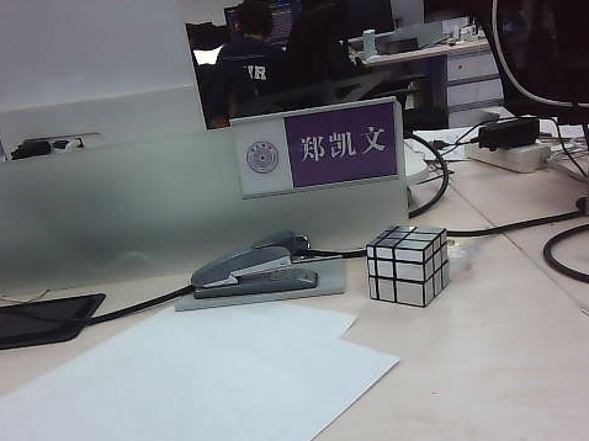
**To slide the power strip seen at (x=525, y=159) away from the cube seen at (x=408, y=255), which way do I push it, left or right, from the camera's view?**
right

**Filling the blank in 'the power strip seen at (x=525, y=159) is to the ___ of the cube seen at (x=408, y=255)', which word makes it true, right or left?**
right

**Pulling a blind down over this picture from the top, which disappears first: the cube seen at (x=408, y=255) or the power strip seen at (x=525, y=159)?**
the power strip

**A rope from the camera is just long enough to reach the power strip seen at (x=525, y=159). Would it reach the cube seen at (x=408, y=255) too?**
yes

